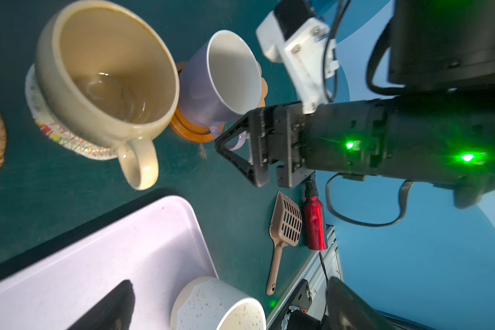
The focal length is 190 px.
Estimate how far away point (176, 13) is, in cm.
27.6
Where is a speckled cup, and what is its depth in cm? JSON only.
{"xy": [211, 305], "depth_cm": 21.4}
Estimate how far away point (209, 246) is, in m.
0.30
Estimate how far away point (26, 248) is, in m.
0.17
